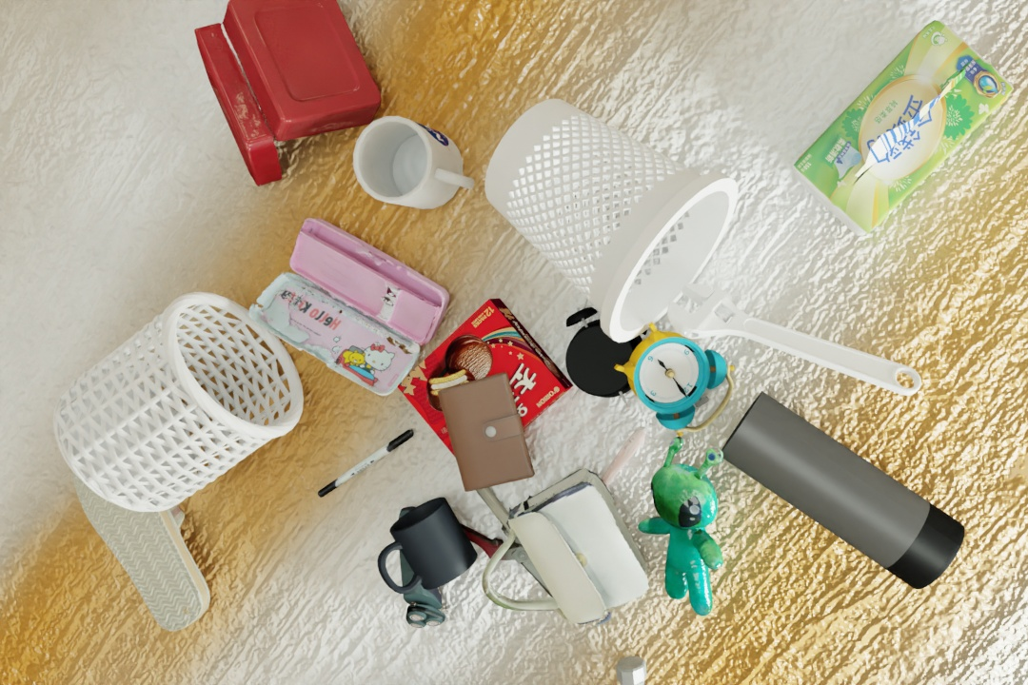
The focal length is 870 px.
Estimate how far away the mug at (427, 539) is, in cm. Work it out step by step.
Edges: (379, 573), (461, 526)
Actual span ~ 10.6 cm
Span in pixels = sqrt((461 - 379)**2 + (573 - 526)**2) = 95 px
Distance from the camera = focal length * actual span / span in pixels = 870 * 10.6 / 95 = 97.1 cm
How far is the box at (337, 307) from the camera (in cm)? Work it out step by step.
Edges: (278, 275), (418, 359)
Actual span ~ 19.0 cm
Span in pixels = sqrt((418 - 278)**2 + (359 - 275)**2) = 163 px
Distance from the camera = focal length * actual span / span in pixels = 870 * 19.0 / 163 = 101.4 cm
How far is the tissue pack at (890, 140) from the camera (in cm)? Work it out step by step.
Edges: (974, 52), (827, 201)
Actual span ~ 20.0 cm
Span in pixels = sqrt((974 - 827)**2 + (201 - 52)**2) = 209 px
Distance from the camera = focal length * actual span / span in pixels = 870 * 20.0 / 209 = 83.3 cm
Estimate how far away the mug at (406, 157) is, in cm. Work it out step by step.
Edges: (356, 179), (473, 179)
Actual span ~ 12.9 cm
Span in pixels = 473 - 356 = 117 px
Distance from the camera = focal length * actual span / span in pixels = 870 * 12.9 / 117 = 95.9 cm
